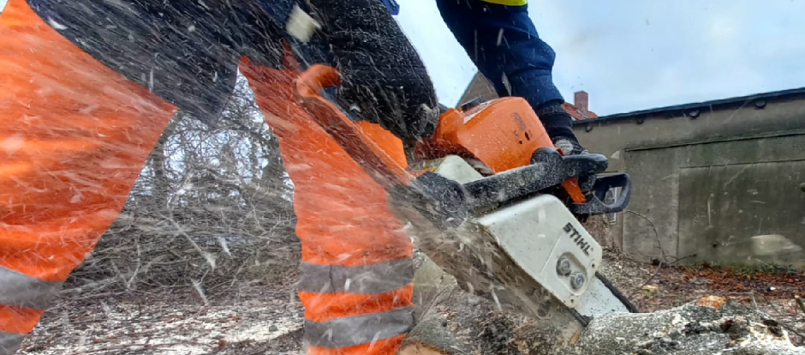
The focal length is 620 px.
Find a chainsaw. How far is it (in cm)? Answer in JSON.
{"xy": [492, 203], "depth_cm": 70.2}
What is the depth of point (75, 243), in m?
0.58
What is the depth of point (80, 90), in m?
0.57
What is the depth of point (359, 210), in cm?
74.1
